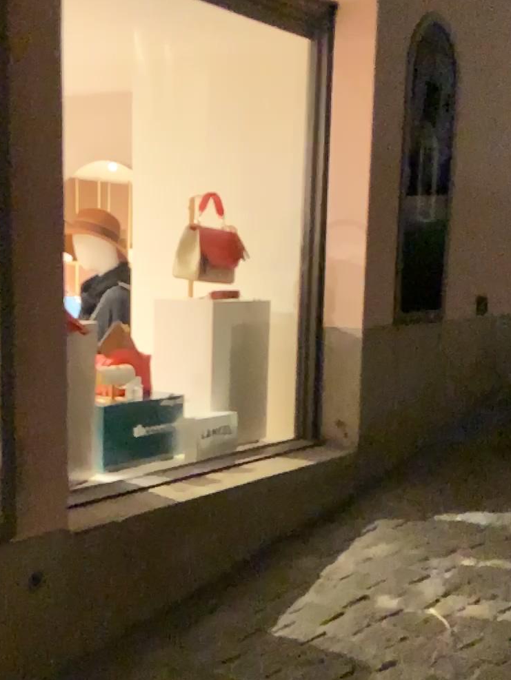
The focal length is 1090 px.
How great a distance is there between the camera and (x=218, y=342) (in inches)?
146

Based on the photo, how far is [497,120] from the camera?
181 inches

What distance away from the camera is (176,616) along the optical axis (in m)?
2.81

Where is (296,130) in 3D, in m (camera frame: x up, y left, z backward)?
(0.72, -0.14, -3.84)

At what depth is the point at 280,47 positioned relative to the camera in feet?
12.6

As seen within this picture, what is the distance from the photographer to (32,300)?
2.40 m

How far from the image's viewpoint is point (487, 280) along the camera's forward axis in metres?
4.60

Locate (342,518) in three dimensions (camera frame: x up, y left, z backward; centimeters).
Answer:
(-58, -28, -351)

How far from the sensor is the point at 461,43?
4291 mm

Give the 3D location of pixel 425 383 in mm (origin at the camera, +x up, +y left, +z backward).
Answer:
(-169, -652, -4202)

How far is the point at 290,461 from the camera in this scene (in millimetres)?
3415

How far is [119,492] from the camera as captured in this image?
290 centimetres

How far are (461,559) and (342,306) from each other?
3.34 ft
